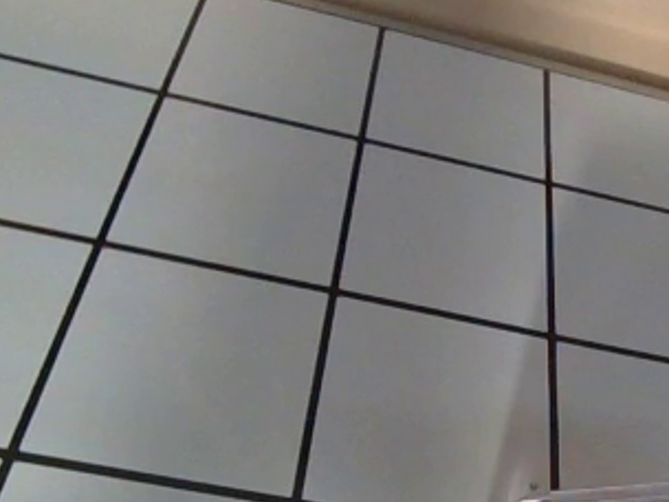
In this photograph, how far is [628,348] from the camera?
38.4 centimetres

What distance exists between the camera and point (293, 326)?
0.36m

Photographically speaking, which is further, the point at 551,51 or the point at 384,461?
the point at 551,51

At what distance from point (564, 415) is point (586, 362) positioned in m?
0.03

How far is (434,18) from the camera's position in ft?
1.77

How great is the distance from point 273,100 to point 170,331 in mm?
152

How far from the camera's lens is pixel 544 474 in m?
0.34

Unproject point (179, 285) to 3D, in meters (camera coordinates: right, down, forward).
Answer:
(-0.063, 0.015, 0.370)

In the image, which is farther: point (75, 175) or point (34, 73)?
point (34, 73)

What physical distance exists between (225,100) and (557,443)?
0.770 feet

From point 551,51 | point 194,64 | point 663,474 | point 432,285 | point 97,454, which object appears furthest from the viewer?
point 551,51

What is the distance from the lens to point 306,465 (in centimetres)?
32.5

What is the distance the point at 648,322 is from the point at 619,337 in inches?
0.79

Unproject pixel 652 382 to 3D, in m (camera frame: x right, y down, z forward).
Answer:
(0.142, 0.058, 0.373)

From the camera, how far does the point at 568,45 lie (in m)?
0.54

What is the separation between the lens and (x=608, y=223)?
1.428 feet

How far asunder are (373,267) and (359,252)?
0.01 m

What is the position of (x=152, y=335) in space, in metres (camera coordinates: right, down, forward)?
(-0.070, 0.034, 0.352)

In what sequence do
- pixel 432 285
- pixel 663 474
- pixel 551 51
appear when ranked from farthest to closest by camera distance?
pixel 551 51, pixel 432 285, pixel 663 474

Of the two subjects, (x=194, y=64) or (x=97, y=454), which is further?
(x=194, y=64)

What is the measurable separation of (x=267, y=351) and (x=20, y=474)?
0.10 m

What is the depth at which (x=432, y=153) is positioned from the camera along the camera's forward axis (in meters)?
0.45

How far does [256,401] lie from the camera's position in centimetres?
33.9
